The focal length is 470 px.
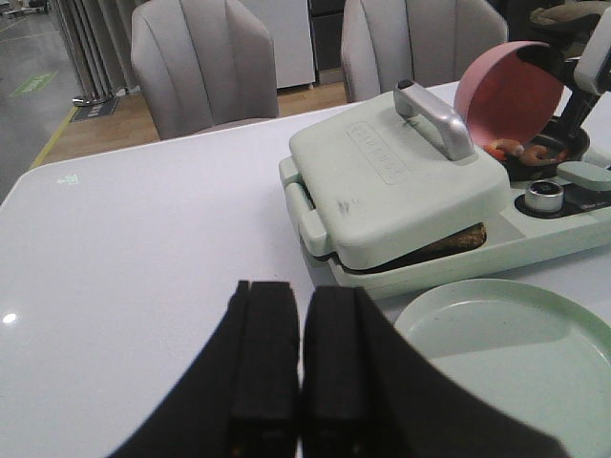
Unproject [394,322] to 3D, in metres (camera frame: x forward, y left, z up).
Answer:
(0.432, -0.081, -0.105)

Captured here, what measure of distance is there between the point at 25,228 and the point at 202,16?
1.16m

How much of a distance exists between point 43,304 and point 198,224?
200 mm

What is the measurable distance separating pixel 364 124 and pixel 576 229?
0.24 meters

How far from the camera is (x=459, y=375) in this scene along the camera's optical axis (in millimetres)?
380

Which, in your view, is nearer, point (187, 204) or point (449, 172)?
point (449, 172)

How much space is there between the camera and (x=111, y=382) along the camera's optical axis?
1.391 feet

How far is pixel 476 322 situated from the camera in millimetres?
423

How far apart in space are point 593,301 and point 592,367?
84mm

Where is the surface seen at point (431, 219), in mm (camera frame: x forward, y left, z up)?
(396, -106, -10)

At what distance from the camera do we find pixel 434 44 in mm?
1370

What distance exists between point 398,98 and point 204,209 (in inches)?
12.33

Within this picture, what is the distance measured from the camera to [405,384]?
72mm

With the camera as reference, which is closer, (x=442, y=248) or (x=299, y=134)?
(x=442, y=248)

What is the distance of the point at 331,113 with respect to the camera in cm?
91.1

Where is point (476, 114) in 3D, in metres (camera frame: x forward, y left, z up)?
(0.551, -0.199, 0.109)

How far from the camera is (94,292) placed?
537mm

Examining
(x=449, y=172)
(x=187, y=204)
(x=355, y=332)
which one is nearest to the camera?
(x=355, y=332)

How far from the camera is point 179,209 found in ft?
2.21

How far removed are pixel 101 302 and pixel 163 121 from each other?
3.818 feet

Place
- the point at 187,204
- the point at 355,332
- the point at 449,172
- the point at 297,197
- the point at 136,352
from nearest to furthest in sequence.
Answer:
the point at 355,332, the point at 449,172, the point at 136,352, the point at 297,197, the point at 187,204

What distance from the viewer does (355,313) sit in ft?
0.33

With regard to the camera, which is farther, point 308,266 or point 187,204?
point 187,204
